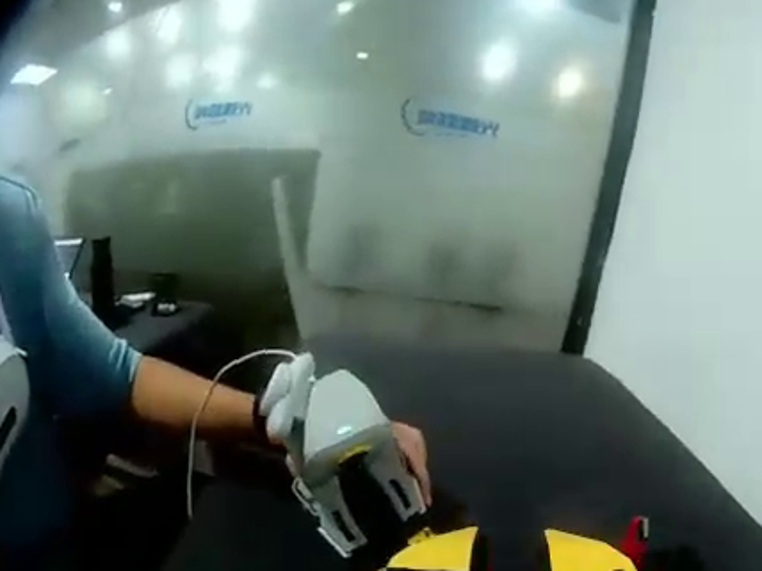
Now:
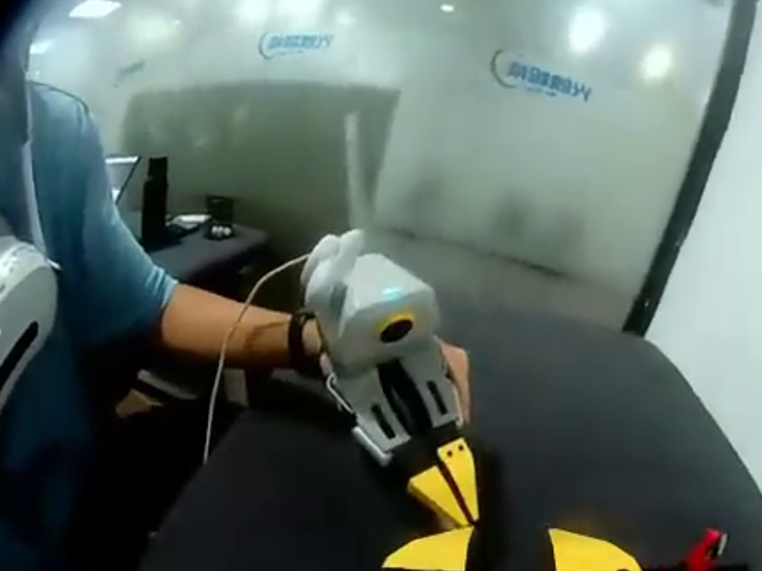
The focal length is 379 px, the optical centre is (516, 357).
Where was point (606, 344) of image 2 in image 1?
[545, 369]
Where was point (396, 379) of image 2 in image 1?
moved
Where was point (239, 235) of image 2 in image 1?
[184, 310]
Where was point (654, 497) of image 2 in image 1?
[607, 503]
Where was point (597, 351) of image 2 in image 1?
[537, 377]
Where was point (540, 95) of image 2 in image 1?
[450, 138]
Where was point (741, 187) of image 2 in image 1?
[654, 196]
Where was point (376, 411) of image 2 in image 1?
moved
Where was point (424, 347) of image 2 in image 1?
moved
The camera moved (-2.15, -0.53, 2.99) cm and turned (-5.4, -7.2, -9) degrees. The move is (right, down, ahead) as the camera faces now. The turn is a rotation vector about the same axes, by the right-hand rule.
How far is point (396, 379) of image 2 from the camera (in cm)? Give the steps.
Same point in image 1: it moved, so can't triangulate
Depth by eye: about 26.9 cm
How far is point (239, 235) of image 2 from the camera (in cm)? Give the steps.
Same point in image 1: (184, 310)
Lens distortion: too large to triangulate
Depth by eye: about 75.0 cm
